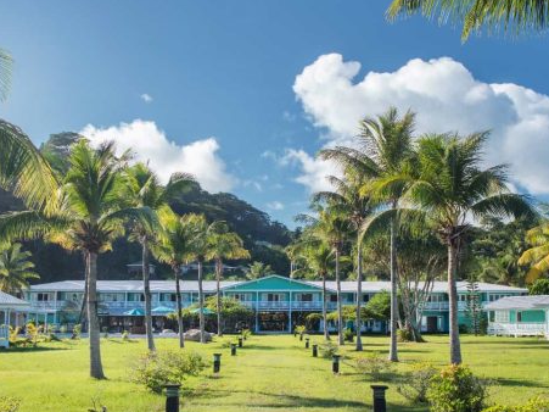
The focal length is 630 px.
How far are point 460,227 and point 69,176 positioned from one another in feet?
40.7

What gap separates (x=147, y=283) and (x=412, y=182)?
627 inches

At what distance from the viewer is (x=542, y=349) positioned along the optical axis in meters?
33.1

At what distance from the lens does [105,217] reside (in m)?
19.4

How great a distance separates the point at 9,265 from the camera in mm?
54691

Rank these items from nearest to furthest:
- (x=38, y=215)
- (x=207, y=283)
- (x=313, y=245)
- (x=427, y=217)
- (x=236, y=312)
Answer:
(x=38, y=215) < (x=427, y=217) < (x=313, y=245) < (x=236, y=312) < (x=207, y=283)

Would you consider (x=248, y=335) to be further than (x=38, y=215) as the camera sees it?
Yes

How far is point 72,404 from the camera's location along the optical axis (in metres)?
13.4

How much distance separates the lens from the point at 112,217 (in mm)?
19194

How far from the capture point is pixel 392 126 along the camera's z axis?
81.6 ft

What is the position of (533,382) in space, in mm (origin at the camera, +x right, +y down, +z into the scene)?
(7409, 5028, 18082)

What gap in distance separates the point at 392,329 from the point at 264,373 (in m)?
6.70

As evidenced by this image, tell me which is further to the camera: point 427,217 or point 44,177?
point 427,217

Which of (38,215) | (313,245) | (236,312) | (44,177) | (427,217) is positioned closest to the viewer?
(44,177)

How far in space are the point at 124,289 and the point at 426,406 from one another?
2036 inches

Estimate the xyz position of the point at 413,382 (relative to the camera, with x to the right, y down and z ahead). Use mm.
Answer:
(3180, 4033, 14452)

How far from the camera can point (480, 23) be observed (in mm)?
10334

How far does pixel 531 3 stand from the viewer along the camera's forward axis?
9900mm

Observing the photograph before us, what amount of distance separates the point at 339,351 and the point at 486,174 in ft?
51.2

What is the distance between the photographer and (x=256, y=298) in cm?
6195

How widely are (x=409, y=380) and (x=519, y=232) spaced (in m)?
63.4

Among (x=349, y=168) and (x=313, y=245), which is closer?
(x=349, y=168)

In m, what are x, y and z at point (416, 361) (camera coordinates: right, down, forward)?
(5.84, 6.36, 25.84)
